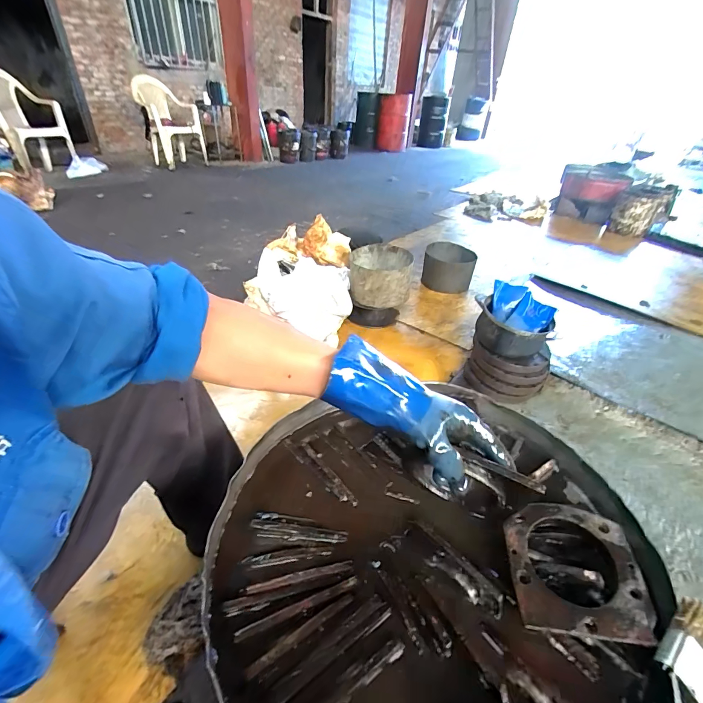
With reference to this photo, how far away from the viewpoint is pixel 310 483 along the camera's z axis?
22.65 inches

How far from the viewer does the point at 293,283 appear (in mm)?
1569

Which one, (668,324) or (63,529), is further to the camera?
(668,324)

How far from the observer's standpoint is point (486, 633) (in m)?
0.425

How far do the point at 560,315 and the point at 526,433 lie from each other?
140.3 centimetres

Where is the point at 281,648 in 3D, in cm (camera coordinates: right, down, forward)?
(-7.6, 32.3, 38.7)

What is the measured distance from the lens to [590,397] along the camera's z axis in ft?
4.099

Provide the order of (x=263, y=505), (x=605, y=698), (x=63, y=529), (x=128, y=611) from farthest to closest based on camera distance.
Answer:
(x=128, y=611) → (x=263, y=505) → (x=605, y=698) → (x=63, y=529)

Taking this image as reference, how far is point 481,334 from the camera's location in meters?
1.182

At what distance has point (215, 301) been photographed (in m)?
0.384

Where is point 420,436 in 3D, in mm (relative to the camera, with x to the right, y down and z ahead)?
(75, 93, 387)

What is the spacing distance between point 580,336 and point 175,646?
186.7 cm

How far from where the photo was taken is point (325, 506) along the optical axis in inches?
21.50

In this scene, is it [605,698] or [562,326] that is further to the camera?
[562,326]

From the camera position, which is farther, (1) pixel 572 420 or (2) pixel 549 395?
(2) pixel 549 395

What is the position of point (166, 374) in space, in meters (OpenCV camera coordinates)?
(-0.188, 0.023, 0.362)

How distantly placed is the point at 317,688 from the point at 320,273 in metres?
1.400

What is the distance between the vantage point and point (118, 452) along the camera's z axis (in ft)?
1.682

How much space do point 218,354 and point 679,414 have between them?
1557 millimetres

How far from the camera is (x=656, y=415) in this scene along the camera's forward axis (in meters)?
1.240

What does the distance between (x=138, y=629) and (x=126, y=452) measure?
46.8 cm

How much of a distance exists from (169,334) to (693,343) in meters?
2.121

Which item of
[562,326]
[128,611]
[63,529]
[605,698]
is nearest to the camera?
[63,529]
